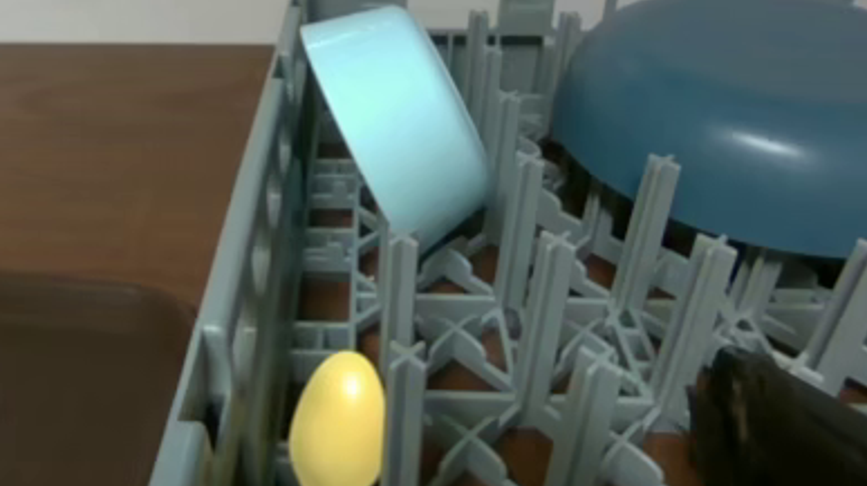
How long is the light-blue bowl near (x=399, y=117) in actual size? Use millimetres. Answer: 102
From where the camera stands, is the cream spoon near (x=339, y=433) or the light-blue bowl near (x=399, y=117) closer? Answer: cream spoon
